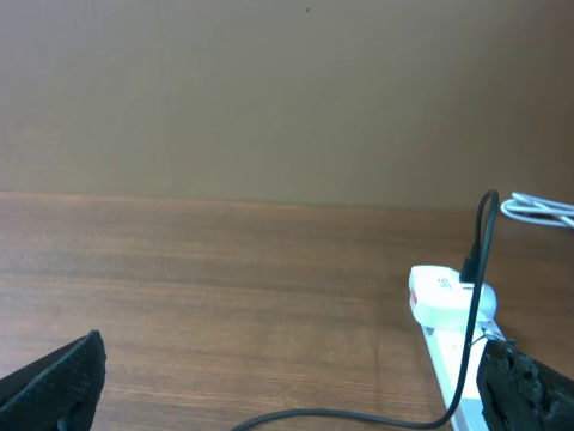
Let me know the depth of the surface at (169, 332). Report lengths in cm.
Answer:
Approximately 36.8 cm.
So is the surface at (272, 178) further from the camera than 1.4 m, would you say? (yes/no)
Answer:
No.
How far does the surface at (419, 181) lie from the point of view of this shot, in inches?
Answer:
Roughly 24.2 in.
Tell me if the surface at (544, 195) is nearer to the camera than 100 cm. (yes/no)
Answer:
Yes.
